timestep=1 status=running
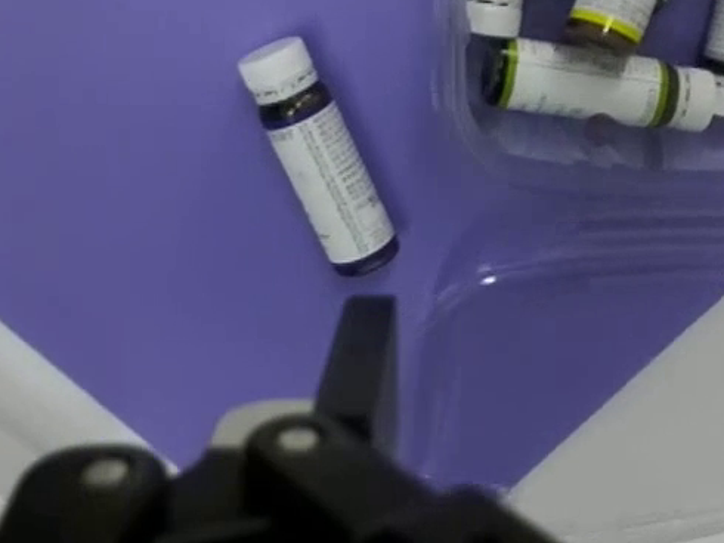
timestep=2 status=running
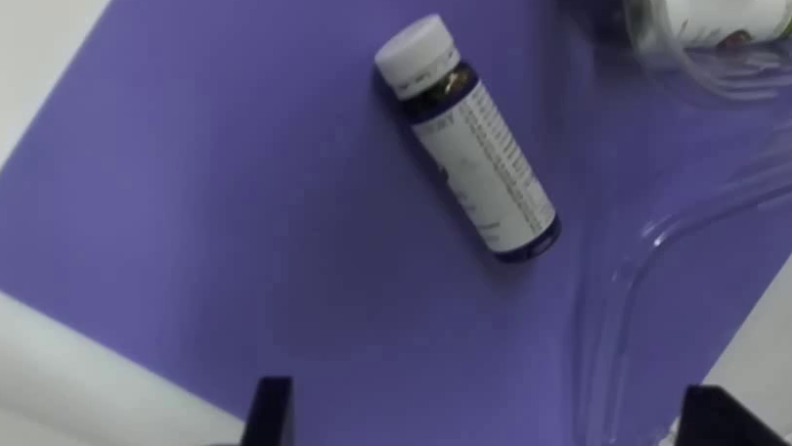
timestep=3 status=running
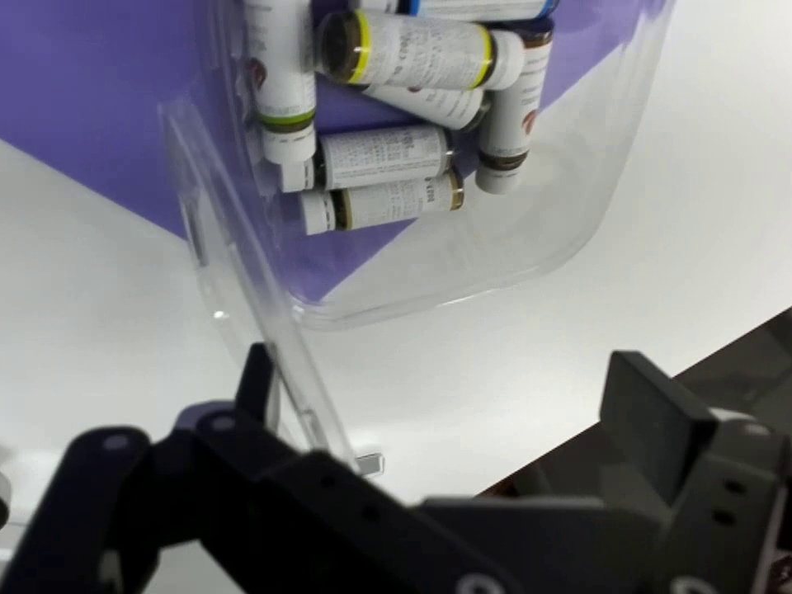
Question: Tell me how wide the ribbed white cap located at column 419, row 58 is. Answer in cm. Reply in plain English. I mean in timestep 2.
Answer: The breadth of the ribbed white cap located at column 419, row 58 is about 2.2 cm.

